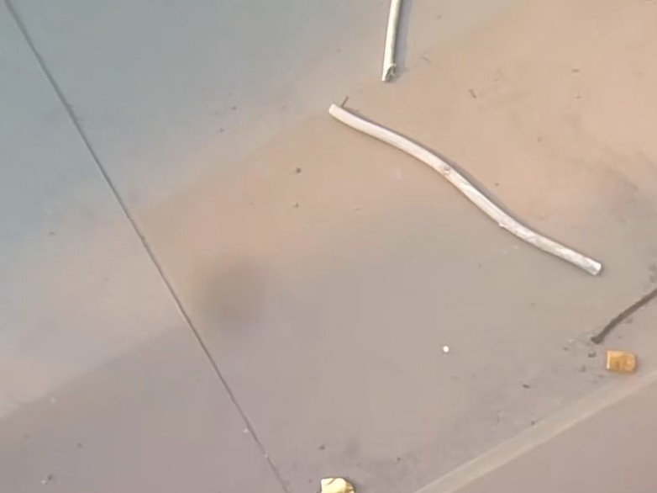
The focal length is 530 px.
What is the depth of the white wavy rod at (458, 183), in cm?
40.5
